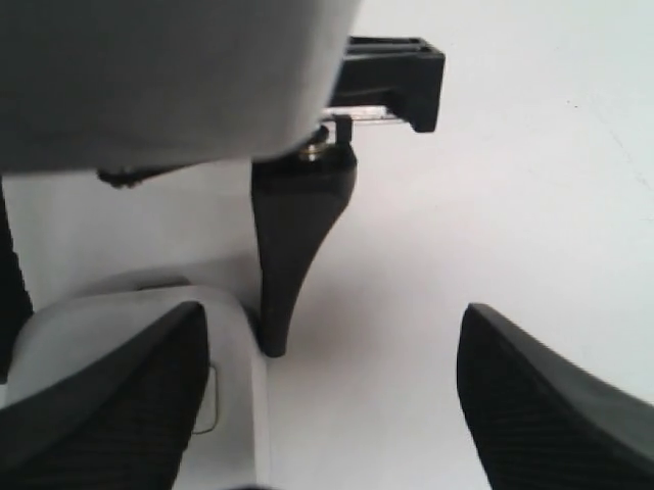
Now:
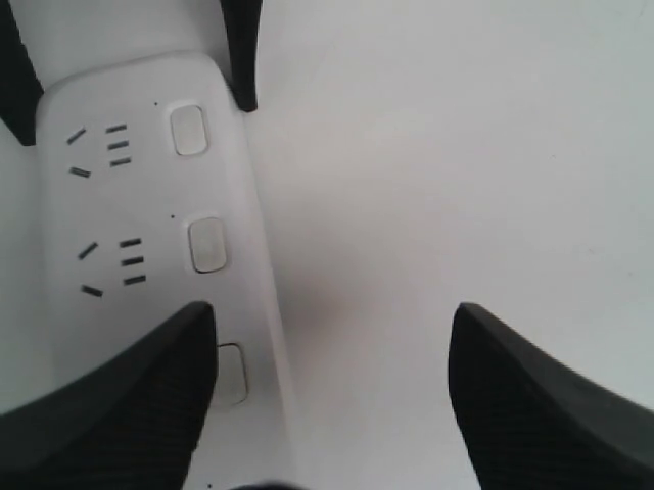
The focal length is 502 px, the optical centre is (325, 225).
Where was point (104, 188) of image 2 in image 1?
hidden
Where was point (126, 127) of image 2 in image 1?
hidden
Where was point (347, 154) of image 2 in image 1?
[389, 419]
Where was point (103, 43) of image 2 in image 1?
[115, 237]
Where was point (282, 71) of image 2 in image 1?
[319, 298]
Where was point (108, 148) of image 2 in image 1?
hidden
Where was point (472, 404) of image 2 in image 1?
on the gripper
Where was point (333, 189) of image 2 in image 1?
[368, 466]
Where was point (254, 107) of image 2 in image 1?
[282, 351]
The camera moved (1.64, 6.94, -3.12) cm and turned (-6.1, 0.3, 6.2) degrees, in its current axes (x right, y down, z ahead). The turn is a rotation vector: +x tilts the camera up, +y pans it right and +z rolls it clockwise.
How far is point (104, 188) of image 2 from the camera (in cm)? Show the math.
Same point in image 1: hidden, so can't triangulate
Depth ≈ 17.3 cm
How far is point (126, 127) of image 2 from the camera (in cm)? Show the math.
Same point in image 1: hidden, so can't triangulate
Depth ≈ 17.8 cm
